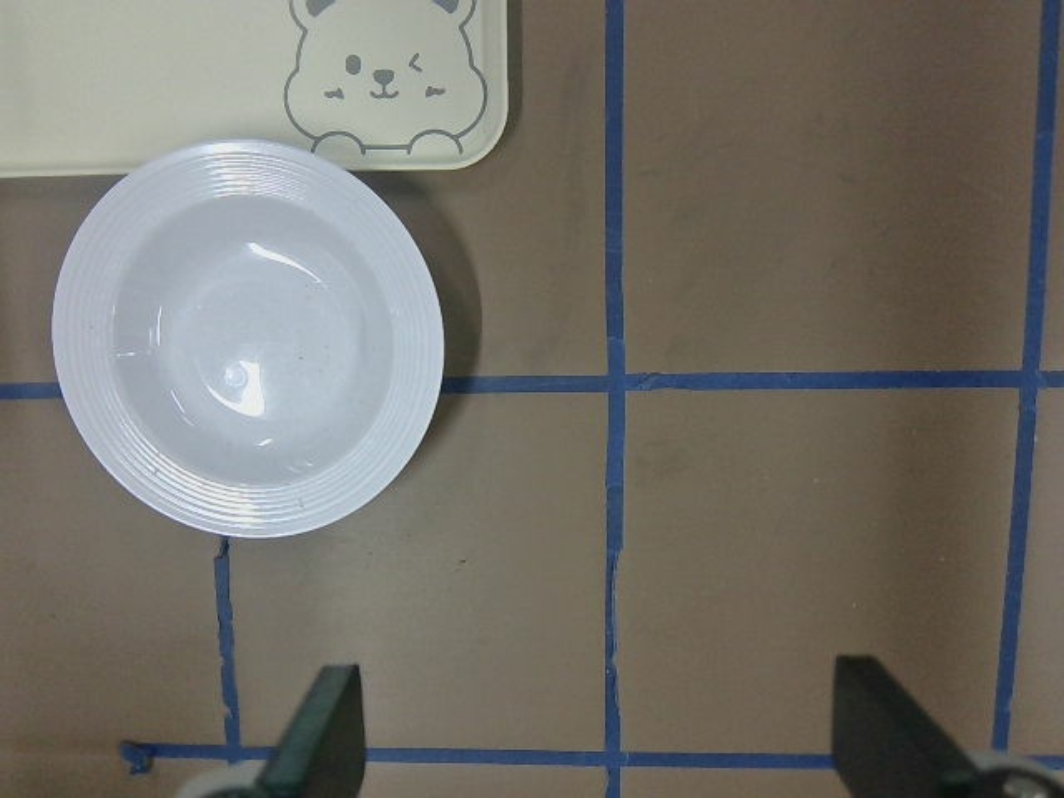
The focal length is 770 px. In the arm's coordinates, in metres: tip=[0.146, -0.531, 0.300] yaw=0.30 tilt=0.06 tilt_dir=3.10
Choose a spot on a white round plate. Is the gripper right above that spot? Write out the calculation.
White round plate: pixel (250, 328)
Where the gripper would land: (587, 459)
Gap right in the picture ≈ -0.199 m
Gap up in the picture ≈ 0.081 m
Picture right, in the arm's axes = (cos(yaw), sin(yaw)) = (cos(0.30), sin(0.30)) = (0.955, 0.296)
Picture up, in the arm's axes = (-sin(yaw), cos(yaw)) = (-0.296, 0.955)
Move = gap right × picture right + gap up × picture up = -0.199 × (0.955, 0.296) + 0.081 × (-0.296, 0.955) = (-0.214, 0.018) m
Target = tip + move = (0.146, -0.531) + (-0.214, 0.018) = (-0.068, -0.513) m
Length of the move = √((-0.214)² + 0.018²) = 0.215 m
Lined up (within 0.02 m)? 0.215 ≥ 0.02, so no
